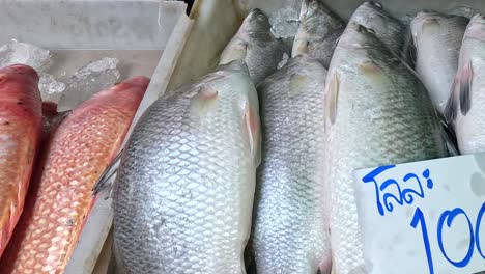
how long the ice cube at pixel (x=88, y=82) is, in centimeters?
~8.0 cm.

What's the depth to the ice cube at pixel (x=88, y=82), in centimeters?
~93.7 cm.

